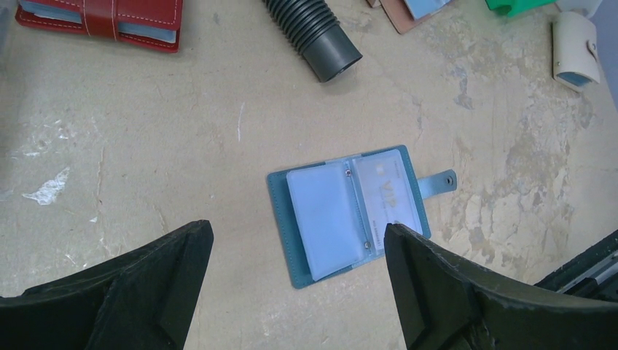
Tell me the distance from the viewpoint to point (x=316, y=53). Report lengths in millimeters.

286

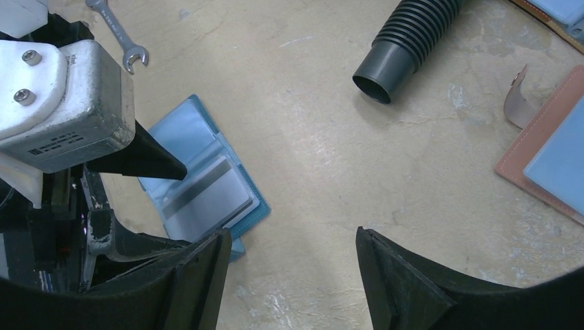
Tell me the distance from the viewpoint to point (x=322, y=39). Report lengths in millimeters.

305

